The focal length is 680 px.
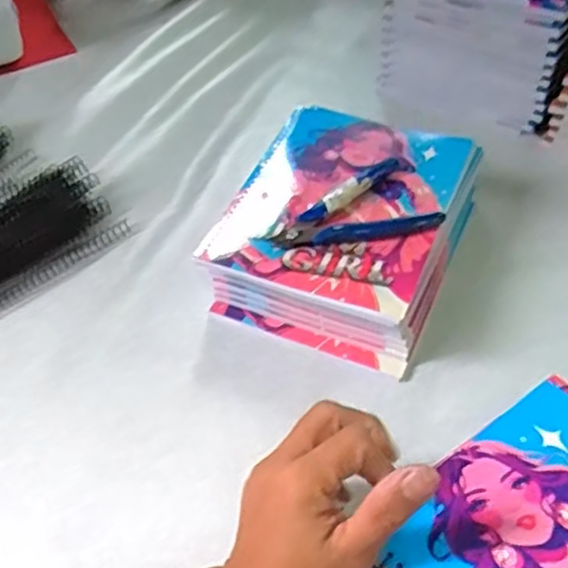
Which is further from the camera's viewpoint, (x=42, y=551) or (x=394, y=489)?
(x=42, y=551)

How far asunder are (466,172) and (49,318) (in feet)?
1.11

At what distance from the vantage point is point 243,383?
467mm

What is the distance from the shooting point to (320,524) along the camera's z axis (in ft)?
1.02

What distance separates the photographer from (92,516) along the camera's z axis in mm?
391

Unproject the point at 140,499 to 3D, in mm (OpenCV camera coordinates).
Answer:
(-87, 131, 398)

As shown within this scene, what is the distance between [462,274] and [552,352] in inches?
3.30

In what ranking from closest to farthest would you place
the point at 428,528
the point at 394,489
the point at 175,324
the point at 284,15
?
the point at 394,489, the point at 428,528, the point at 175,324, the point at 284,15

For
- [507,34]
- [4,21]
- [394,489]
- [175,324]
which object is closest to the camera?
[394,489]

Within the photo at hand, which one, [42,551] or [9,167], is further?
[9,167]

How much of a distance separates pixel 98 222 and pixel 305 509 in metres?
0.34

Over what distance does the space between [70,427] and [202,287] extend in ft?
0.48

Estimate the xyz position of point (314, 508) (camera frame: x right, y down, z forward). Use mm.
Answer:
(14, 104, 314)

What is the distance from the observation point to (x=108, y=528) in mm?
385

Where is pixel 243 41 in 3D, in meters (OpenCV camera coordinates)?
(-0.049, -0.277, 0.799)

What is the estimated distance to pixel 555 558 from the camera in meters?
0.33

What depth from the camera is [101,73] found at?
2.484 ft

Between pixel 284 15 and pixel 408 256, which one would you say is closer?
pixel 408 256

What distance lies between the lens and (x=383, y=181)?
52.5 centimetres

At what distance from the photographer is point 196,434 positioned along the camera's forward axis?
1.422 ft

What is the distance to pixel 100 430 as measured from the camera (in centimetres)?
43.4

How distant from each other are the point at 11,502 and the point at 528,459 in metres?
0.30

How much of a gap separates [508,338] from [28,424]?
33.7 cm
